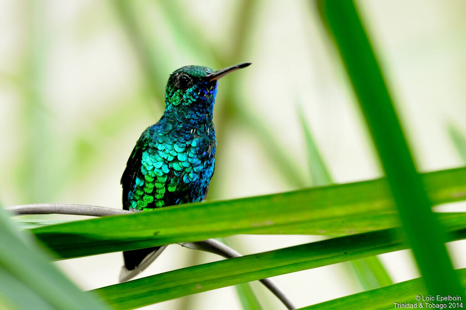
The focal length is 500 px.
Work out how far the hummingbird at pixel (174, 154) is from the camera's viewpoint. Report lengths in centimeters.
16.0 cm
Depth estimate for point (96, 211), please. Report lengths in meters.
0.105 m
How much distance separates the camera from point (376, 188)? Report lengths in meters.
0.085 m
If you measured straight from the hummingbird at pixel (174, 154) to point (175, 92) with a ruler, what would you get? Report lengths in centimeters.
2.5 cm
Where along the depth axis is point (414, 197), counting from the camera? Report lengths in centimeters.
7.2 cm
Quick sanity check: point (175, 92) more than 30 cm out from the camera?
No
